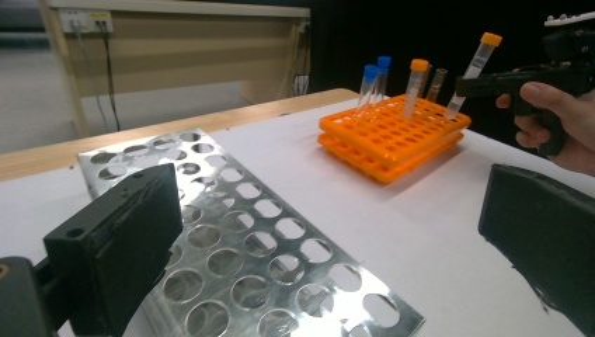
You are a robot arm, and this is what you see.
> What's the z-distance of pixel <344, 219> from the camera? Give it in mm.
Around 320 millimeters.
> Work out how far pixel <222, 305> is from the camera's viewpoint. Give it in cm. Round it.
About 14 centimeters.
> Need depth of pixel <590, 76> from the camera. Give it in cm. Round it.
Roughly 33 centimeters.
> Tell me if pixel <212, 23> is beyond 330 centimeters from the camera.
nope
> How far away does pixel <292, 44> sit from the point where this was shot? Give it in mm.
Somewhere near 1839 millimeters.
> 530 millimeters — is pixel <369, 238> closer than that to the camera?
yep
